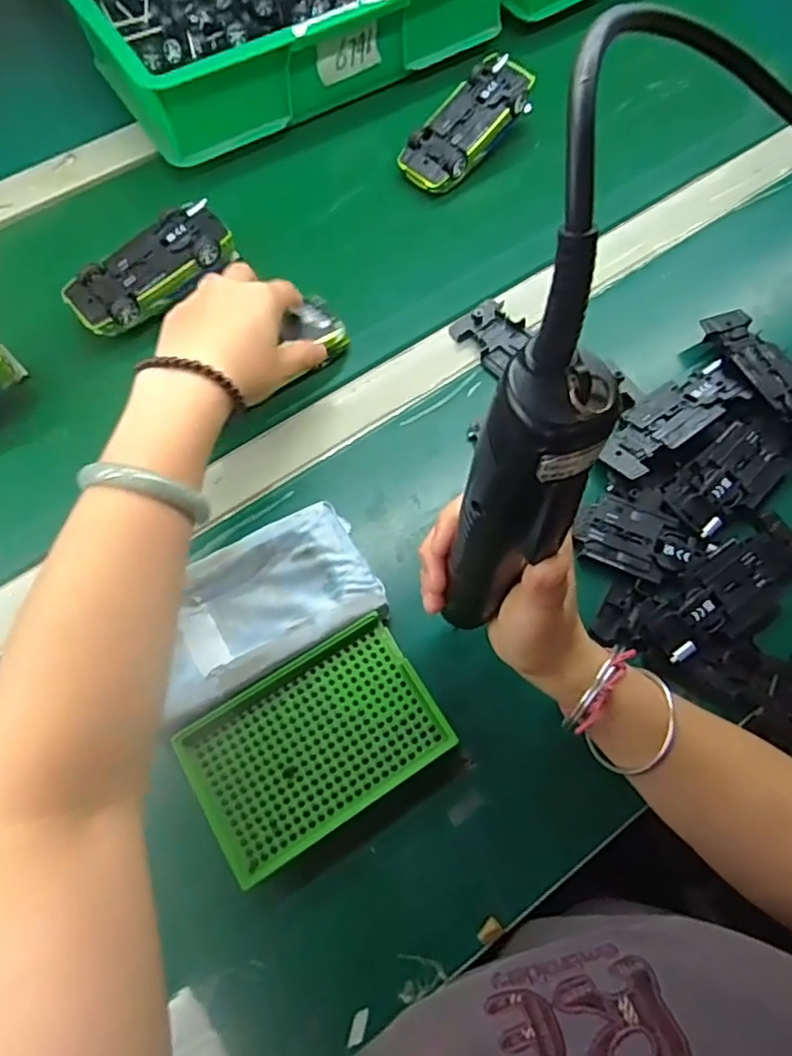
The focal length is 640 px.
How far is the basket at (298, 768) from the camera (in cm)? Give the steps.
Endpoints: (206, 820), (422, 681)
Physical size ≈ 15.0 cm
Size in the image = √((422 − 206)² + (820 − 681)²) = 257 px
Depth = focal length × physical size ÷ size in the image = 640 × 15.0 ÷ 257 = 37.4 cm
